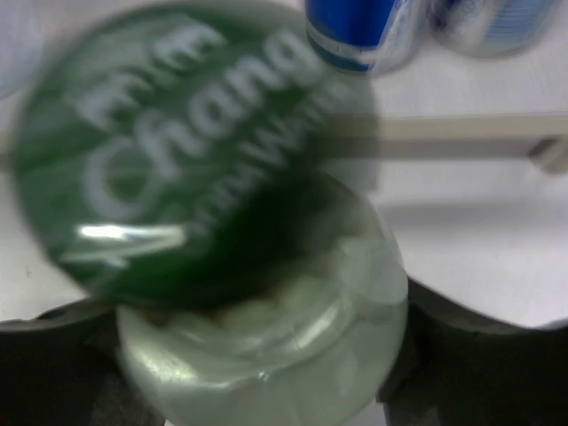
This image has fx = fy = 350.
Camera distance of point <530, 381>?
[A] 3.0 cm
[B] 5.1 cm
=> [A] 3.0 cm
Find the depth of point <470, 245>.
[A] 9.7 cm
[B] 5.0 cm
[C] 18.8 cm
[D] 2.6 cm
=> [C] 18.8 cm
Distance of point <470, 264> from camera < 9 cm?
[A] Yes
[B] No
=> [B] No
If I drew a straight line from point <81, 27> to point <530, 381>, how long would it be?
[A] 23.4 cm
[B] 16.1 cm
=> [A] 23.4 cm
